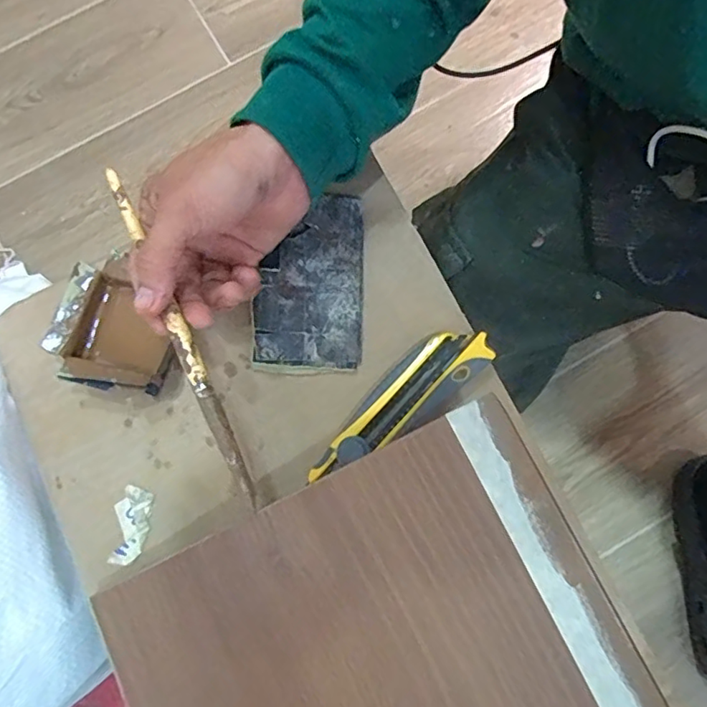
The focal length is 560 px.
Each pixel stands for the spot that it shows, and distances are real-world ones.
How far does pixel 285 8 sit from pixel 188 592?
0.82 meters

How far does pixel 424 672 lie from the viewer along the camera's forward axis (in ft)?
0.91

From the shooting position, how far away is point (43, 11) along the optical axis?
838 millimetres

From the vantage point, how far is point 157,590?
317 mm

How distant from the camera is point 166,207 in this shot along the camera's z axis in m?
0.29

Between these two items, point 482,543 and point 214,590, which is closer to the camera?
point 482,543

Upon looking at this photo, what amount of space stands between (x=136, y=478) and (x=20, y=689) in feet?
0.44

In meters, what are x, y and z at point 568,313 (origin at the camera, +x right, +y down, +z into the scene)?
(0.187, -0.035, 0.489)

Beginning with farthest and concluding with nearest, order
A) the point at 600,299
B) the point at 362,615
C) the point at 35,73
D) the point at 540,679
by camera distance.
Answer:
the point at 35,73 → the point at 600,299 → the point at 362,615 → the point at 540,679

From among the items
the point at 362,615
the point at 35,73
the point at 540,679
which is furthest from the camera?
the point at 35,73

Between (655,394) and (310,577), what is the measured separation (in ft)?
1.85

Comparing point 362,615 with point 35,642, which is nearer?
point 362,615

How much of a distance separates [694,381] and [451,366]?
49.3 centimetres

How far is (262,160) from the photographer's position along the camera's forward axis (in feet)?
1.00

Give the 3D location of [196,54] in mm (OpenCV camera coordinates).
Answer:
(-228, -433, 815)

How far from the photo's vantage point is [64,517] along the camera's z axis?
0.37 m

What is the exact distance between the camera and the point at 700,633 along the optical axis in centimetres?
61.4

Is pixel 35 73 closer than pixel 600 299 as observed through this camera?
No

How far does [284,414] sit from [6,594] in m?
0.19

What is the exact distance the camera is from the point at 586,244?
18.22 inches

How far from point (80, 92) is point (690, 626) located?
1.04m

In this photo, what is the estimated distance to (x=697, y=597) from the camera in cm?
62.1

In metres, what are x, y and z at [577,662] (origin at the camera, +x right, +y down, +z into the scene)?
(0.102, 0.141, 0.256)
